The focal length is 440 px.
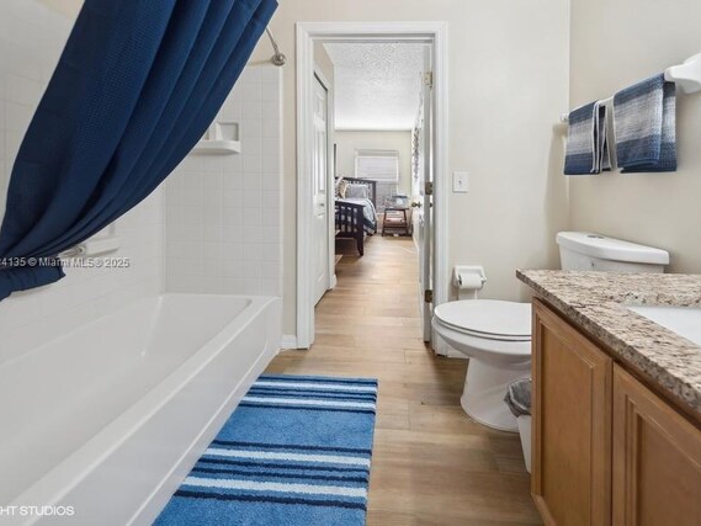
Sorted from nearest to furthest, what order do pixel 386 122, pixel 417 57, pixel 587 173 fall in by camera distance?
1. pixel 587 173
2. pixel 417 57
3. pixel 386 122

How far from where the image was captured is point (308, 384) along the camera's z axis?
217cm

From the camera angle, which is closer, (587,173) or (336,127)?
(587,173)

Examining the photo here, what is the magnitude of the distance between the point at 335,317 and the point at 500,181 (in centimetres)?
157

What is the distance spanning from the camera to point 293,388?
6.99 feet

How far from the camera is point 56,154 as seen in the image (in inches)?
40.8

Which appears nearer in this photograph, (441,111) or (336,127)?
(441,111)

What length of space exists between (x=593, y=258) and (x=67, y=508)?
1795 millimetres

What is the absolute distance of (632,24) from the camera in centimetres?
177

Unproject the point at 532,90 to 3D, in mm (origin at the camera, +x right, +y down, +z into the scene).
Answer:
(994, -938, 2396)

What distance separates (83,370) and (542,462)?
1.62 meters

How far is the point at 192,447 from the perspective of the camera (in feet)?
4.54

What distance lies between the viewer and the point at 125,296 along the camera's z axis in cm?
212

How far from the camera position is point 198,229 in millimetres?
2518

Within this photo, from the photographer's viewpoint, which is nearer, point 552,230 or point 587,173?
point 587,173

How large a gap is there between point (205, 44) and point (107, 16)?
27 centimetres

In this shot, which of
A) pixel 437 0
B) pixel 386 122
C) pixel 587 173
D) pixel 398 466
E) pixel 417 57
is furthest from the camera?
pixel 386 122

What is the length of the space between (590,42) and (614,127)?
2.22 ft

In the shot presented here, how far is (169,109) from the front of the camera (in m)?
1.17

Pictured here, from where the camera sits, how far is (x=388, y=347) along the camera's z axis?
8.93 ft

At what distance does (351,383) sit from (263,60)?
1807mm

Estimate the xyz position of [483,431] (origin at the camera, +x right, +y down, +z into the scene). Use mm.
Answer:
(534, 677, 1769)

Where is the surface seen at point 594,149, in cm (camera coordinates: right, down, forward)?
(106, -49, 190)
